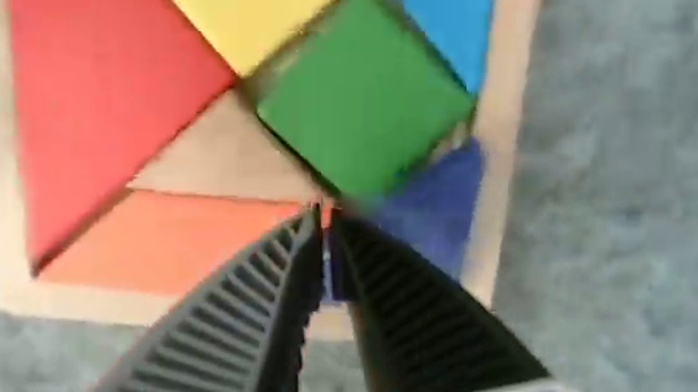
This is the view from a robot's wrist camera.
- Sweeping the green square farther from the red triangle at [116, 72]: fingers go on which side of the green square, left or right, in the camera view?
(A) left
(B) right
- (A) left
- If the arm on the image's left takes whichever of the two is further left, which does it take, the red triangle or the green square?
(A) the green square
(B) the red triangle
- (B) the red triangle
